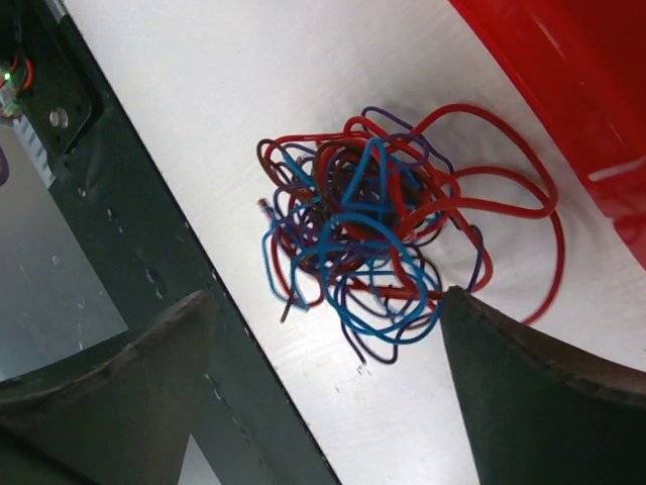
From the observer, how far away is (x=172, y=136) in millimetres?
280

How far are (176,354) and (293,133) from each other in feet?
0.490

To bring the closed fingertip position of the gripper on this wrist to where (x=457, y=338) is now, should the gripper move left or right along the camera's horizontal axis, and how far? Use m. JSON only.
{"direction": "right", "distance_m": 0.040}

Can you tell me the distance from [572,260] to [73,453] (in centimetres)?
18.7

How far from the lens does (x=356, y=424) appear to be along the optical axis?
27.5cm

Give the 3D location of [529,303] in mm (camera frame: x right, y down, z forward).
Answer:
(95, 28, 197)

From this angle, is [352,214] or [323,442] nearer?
[352,214]

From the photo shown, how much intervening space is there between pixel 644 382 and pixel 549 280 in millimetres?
130

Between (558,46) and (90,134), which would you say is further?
(90,134)

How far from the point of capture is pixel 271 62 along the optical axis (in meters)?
0.227

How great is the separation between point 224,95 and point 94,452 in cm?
21.1

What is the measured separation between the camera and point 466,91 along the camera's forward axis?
0.184 m

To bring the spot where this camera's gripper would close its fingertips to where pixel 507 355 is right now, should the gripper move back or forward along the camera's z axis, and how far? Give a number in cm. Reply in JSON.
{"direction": "back", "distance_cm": 5.4}

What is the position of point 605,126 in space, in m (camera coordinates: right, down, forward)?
(0.084, -0.034, 0.127)

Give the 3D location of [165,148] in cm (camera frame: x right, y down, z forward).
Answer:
(-10.3, -6.1, 28.6)

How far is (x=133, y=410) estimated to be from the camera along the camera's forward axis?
0.090m

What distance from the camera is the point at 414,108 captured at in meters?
0.197

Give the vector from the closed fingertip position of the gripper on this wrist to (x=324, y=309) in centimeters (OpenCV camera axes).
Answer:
(0.0, 2.1, 11.0)

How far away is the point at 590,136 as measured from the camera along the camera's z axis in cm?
13.2

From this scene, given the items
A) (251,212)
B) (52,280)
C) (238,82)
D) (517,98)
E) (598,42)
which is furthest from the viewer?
(52,280)

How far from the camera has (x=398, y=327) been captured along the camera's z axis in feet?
0.752

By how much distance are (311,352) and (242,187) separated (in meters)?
0.111

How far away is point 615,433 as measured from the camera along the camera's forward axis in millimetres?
59

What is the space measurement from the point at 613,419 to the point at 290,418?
0.276m

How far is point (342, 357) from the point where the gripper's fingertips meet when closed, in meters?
0.125

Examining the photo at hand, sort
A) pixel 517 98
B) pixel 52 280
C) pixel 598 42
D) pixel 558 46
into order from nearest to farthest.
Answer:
1. pixel 558 46
2. pixel 598 42
3. pixel 517 98
4. pixel 52 280

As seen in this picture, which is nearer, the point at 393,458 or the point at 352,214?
the point at 352,214
